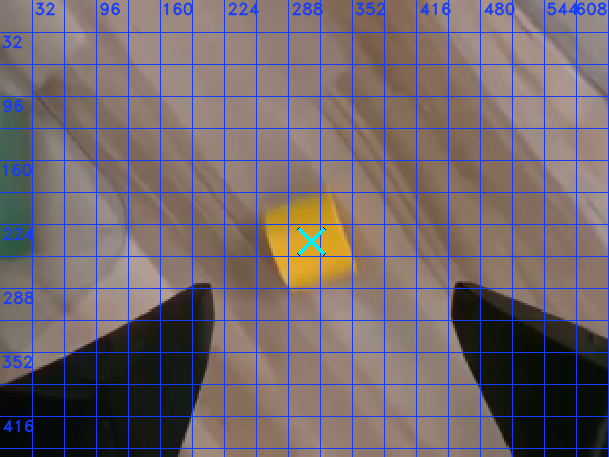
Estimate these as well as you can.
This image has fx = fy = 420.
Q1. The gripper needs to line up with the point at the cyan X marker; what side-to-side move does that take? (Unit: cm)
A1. 0.6 left

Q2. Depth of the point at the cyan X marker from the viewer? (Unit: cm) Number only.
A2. 16.5

